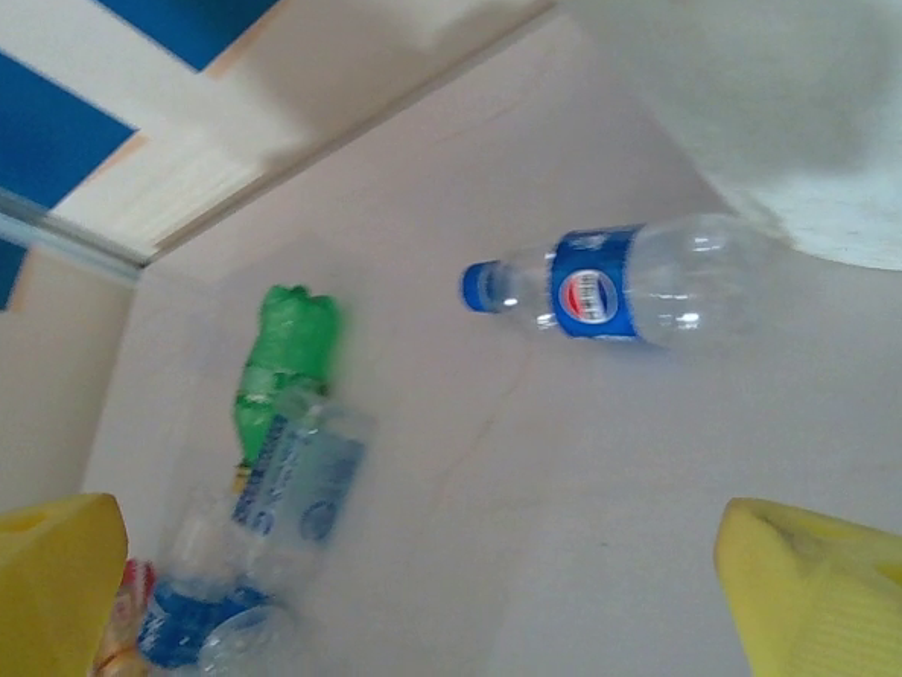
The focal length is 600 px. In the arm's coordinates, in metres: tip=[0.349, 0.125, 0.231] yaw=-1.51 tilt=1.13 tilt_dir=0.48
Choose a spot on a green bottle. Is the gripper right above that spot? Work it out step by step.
Green bottle: at (291, 353)
Going straight down, the gripper lands at: (769, 599)
Gap right in the image ≈ -0.271 m
Gap up in the image ≈ 0.174 m
Image right, in the arm's axes = (cos(yaw), sin(yaw)) = (cos(-1.51), sin(-1.51)) = (0.061, -0.998)
Image up, in the arm's axes = (-sin(yaw), cos(yaw)) = (0.998, 0.061)
Move = gap right * image right + gap up * image up = -0.271 * (0.061, -0.998) + 0.174 * (0.998, 0.061) = (0.157, 0.281) m
Target = tip + move = (0.349, 0.125) + (0.157, 0.281) = (0.506, 0.406) m
Distance to move = sqrt(0.157^2 + 0.281^2) = 0.322 m
Lined up (within 0.02 m)? 0.322 >= 0.02, so no
